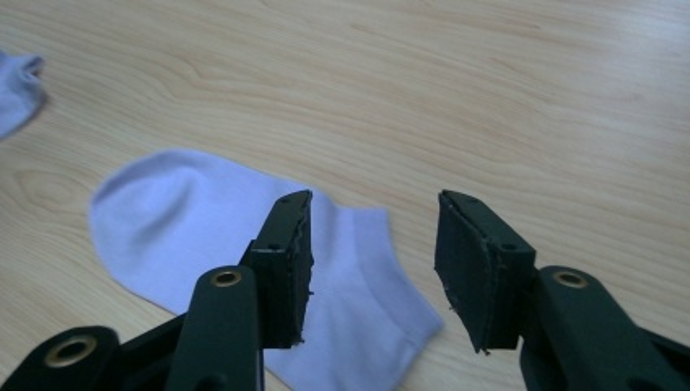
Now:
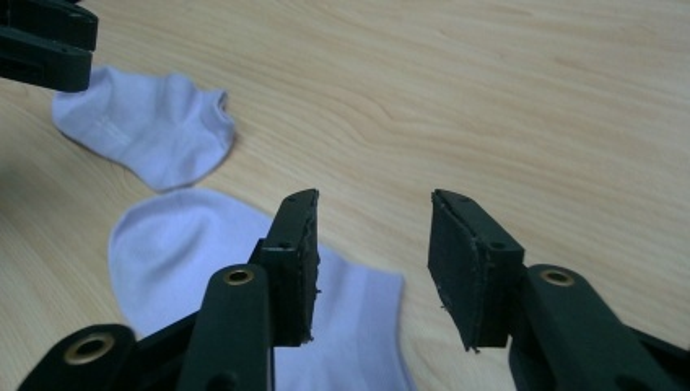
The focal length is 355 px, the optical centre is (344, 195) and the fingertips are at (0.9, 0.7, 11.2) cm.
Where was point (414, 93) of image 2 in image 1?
[226, 55]
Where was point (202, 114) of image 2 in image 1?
[8, 77]
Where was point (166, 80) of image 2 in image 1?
out of view
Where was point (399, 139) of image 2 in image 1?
[204, 94]
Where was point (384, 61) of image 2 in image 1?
[206, 28]
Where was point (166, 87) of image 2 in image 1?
out of view
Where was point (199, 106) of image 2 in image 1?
[7, 70]
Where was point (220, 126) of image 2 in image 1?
[23, 87]
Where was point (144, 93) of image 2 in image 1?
out of view
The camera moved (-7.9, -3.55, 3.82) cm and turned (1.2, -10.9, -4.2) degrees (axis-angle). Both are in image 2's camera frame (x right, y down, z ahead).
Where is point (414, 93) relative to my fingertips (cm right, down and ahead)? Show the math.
In image 1: (226, 55)
Lens distortion: small
With the camera's turn undone = (226, 55) rotated by (-1.2, 10.9, 4.2) degrees = (308, 64)
Shift in x = 308 - 414 = -106 px
Pixels from centre = 308 - 344 = -36 px
Depth = (focal length * move right - pixels from centre * move ahead) / shift = (355 * (-7.9) - (-36) * 3.82) / (-106) = (-2804.5 - (-137.52)) / (-106) = -2666.98 / (-106) = 25.2 cm
Right of the camera = (x - centre x) * depth / focal length = (414 - 344) * 25.2 / 355 = 5.0 cm
Down from the camera = (y - centre y) * depth / focal length = (93 - 195) * 25.2 / 355 = -7.2 cm
Offset = (right, down, depth) - fingertips = (5.0, -7.2, 25.2) - (0.9, 0.7, 11.2) = (4.1, -7.9, 14.0) cm
Is that point where the fingertips would close? no
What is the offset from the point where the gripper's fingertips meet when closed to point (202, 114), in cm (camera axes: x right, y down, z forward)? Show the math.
In image 1: (8, 77)
Lens distortion: small
With the camera's turn undone = (8, 77) rotated by (-1.2, 10.9, 4.2) degrees = (127, 82)
Shift in x = 127 - 202 = -75 px
Pixels from centre = 127 - 344 = -217 px
Depth = (focal length * move right - pixels from centre * move ahead) / shift = (355 * (-7.9) - (-217) * 3.82) / (-75) = (-2804.5 - (-828.94)) / (-75) = -1975.56 / (-75) = 26.3 cm
Right of the camera = (x - centre x) * depth / focal length = (202 - 344) * 26.3 / 355 = -10.5 cm
Down from the camera = (y - centre y) * depth / focal length = (114 - 195) * 26.3 / 355 = -6.0 cm
Offset = (right, down, depth) - fingertips = (-10.5, -6.0, 26.3) - (0.9, 0.7, 11.2) = (-11.4, -6.7, 15.1) cm
Is that point where the fingertips would close? no
